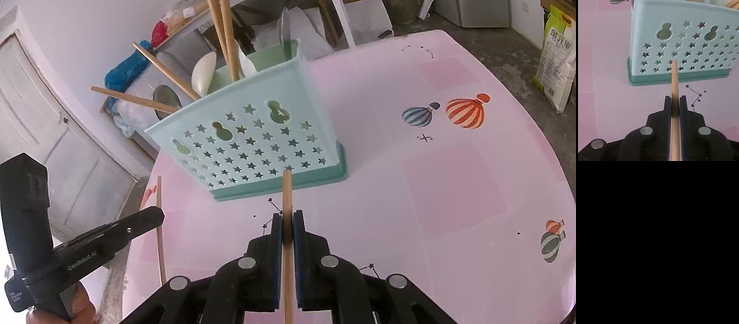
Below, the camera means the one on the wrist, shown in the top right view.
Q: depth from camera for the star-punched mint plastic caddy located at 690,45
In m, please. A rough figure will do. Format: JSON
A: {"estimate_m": 0.19}
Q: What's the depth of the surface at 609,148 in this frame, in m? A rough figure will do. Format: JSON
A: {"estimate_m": 0.08}
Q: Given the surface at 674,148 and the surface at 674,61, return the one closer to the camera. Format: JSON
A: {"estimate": "surface at 674,148"}
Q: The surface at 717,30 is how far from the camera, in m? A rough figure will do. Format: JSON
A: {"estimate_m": 0.17}
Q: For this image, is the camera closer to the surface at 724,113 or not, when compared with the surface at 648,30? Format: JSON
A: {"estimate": false}
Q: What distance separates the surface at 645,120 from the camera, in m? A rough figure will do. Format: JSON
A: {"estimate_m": 0.21}
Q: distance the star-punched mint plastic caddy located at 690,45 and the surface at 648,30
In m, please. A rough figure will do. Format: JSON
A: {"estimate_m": 0.06}
